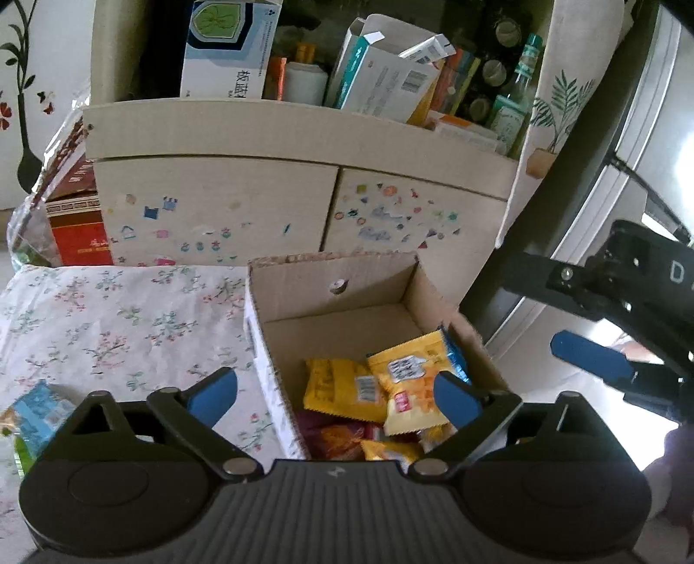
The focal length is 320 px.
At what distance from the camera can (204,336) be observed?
0.958 ft

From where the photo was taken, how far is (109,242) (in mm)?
305

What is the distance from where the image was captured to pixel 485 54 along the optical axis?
0.294m

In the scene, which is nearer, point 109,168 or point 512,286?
point 512,286

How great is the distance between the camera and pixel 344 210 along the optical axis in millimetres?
344

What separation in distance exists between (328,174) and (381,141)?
0.063m

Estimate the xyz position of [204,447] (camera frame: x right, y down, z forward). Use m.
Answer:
(-0.031, 0.034, 0.064)

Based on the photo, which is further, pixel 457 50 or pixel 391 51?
pixel 457 50

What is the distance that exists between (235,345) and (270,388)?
0.085m

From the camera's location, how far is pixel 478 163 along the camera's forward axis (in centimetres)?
32.8

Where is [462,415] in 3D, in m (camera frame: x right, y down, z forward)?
(0.048, 0.045, 0.111)

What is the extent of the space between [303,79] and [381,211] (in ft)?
0.557

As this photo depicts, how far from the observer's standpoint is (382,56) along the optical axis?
218mm

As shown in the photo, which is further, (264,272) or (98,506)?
(264,272)

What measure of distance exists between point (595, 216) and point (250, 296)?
432mm

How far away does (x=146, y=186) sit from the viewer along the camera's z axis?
0.272m

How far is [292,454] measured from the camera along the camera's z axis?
0.199 m

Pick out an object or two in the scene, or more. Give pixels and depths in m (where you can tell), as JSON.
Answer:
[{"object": "red carton", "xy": [78, 234], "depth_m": 0.436}, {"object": "open cardboard box", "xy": [329, 282], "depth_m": 0.311}, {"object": "cream cabinet", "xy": [216, 216], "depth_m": 0.316}, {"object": "blue-green snack packet", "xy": [39, 411]}, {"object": "floral cloth", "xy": [108, 313], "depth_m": 0.280}]
